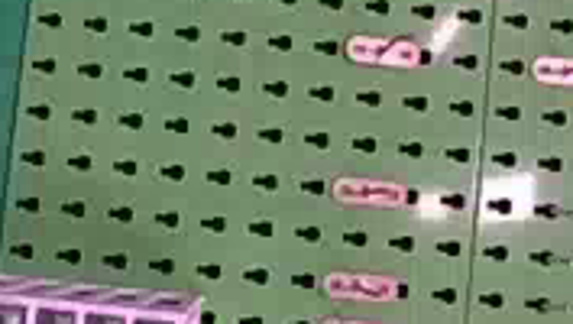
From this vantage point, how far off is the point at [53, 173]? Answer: 737mm
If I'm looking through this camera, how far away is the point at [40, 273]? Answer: 727mm
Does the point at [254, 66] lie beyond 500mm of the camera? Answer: yep
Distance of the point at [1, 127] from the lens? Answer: 707mm
